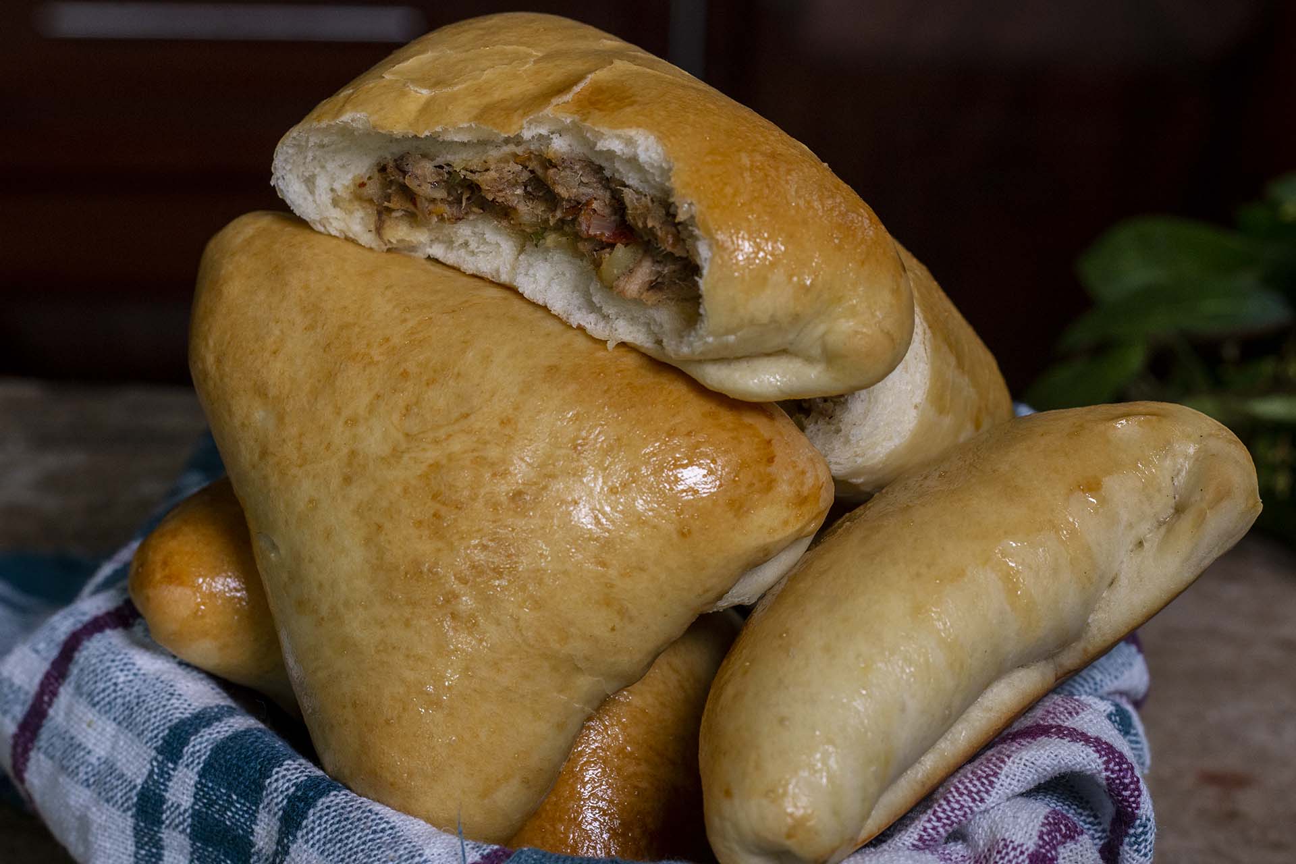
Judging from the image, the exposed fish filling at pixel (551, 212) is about 6 cm long.
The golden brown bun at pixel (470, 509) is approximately 10 cm in width.
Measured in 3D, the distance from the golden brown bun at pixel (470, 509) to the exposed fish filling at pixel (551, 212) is 6 cm.
